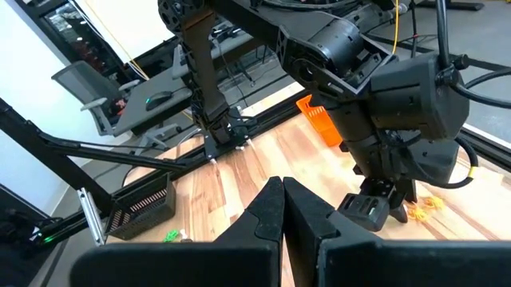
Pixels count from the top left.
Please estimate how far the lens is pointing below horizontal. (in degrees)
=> 33
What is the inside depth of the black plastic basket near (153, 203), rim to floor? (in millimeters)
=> 39
